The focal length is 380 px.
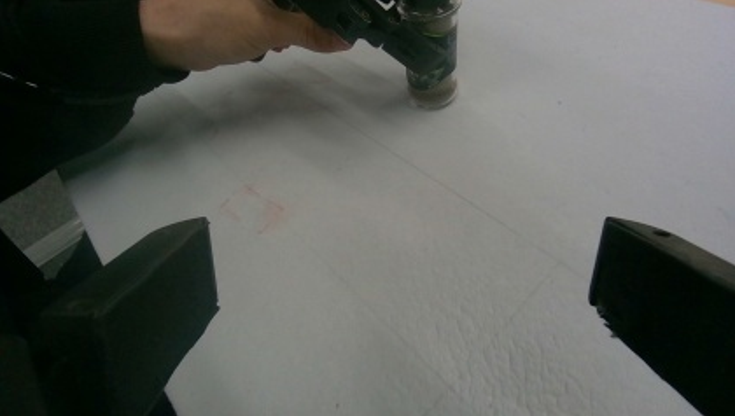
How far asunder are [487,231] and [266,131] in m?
0.19

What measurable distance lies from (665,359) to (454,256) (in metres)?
0.15

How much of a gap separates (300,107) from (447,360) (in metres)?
0.23

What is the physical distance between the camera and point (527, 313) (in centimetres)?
19.9

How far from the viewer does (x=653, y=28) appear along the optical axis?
1.042 feet

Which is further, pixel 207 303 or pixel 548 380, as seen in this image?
pixel 548 380

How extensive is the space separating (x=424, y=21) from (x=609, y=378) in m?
0.22

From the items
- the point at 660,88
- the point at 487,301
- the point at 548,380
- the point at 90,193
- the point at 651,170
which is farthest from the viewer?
the point at 90,193

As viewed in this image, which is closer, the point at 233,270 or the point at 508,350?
the point at 508,350

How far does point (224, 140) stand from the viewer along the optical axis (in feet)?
1.03

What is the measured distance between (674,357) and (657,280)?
1.4 centimetres

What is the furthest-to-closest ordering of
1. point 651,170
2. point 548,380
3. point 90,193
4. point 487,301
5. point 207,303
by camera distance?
1. point 90,193
2. point 651,170
3. point 487,301
4. point 548,380
5. point 207,303

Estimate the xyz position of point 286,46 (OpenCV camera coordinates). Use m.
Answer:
(-0.055, -0.110, 0.257)

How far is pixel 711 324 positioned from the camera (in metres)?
0.07

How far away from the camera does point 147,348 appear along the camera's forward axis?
0.211 ft

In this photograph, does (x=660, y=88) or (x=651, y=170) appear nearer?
(x=651, y=170)

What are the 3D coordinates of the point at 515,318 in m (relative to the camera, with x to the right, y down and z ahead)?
(0.077, 0.058, 0.198)

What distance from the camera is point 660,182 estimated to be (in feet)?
0.76

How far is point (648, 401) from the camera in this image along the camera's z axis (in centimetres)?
16.9

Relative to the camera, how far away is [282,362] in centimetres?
20.3

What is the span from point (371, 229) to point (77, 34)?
0.22 metres

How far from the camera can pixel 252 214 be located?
265mm

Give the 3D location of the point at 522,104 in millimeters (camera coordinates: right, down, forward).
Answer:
(118, -79, 289)
